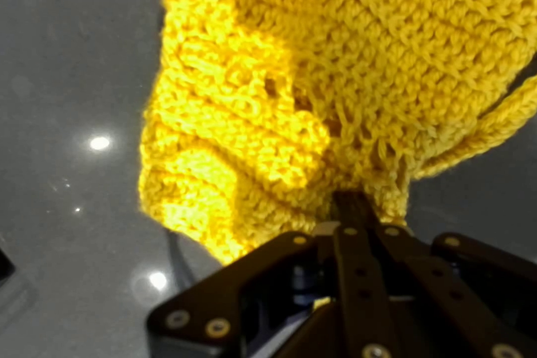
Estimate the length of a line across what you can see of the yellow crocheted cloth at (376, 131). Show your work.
Real span ≈ 16.9 cm
Opposite edges: (143, 131), (514, 131)
Apparent span = 514 − 143 = 371 px
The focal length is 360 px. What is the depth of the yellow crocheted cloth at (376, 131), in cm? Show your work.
Distance = focal length × real span / apparent span = 360 × 16.9 / 371 = 16.4 cm
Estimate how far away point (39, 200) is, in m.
0.245
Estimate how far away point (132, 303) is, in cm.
24.7
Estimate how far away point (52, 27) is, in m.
0.212
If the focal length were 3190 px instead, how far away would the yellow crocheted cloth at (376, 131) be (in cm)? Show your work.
Distance = focal length × real span / apparent span = 3190 × 16.9 / 371 = 145.3 cm
